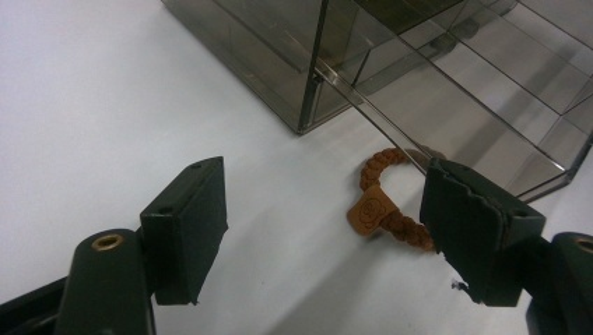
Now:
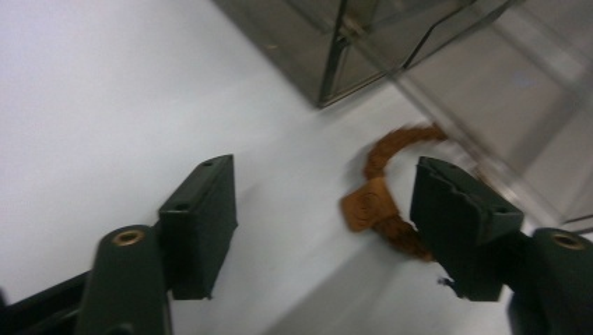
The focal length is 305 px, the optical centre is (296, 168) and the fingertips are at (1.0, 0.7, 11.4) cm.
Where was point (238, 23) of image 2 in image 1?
[222, 59]
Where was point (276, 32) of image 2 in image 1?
[256, 67]
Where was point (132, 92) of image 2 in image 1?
[124, 126]
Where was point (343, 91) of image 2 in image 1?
[319, 120]
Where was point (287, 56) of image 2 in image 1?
[268, 89]
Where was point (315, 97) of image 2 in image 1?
[295, 125]
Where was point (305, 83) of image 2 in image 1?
[285, 113]
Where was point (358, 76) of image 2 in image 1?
[330, 106]
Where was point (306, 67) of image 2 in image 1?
[286, 99]
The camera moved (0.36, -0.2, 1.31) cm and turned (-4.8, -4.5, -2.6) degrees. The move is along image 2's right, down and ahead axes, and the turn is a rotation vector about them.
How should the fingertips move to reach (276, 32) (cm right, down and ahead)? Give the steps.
Same point in image 1: (256, 67)
Lens distortion: small
Without the rotation = (256, 67) rotated by (4.8, 4.5, 2.6) degrees = (285, 37)
Disparity in x = 285 − 276 = 9 px, too small to triangulate
Depth by eye ≈ 12.5 cm
Right of the camera = (x − centre x) × depth / focal length = (276 − 296) × 12.5 / 305 = -0.8 cm
Down from the camera = (y − centre y) × depth / focal length = (32 − 168) × 12.5 / 305 = -5.6 cm
From the fingertips = (right, down, depth) − fingertips = (-0.8, -5.6, 12.5) − (1.0, 0.7, 11.4) = (-1.8, -6.3, 1.1) cm
Between the fingers? no
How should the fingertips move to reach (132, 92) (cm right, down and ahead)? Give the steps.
Same point in image 1: (124, 126)
Lens distortion: small
Without the rotation = (124, 126) rotated by (4.8, 4.5, 2.6) degrees = (154, 95)
Disparity in x = 154 − 132 = 22 px
Pixels from centre = 154 − 296 = -142 px
Depth = (focal length × move right − pixels from centre × move ahead) / disparity = (305 × 0.36 − (-142) × 1.31) / 22 = (109.8 − (-186.02)) / 22 = 295.82 / 22 = 13.4 cm
Right of the camera = (x − centre x) × depth / focal length = (132 − 296) × 13.4 / 305 = -7.2 cm
Down from the camera = (y − centre y) × depth / focal length = (92 − 168) × 13.4 / 305 = -3.3 cm
From the fingertips = (right, down, depth) − fingertips = (-7.2, -3.3, 13.4) − (1.0, 0.7, 11.4) = (-8.2, -4.0, 2.0) cm
Between the fingers? no
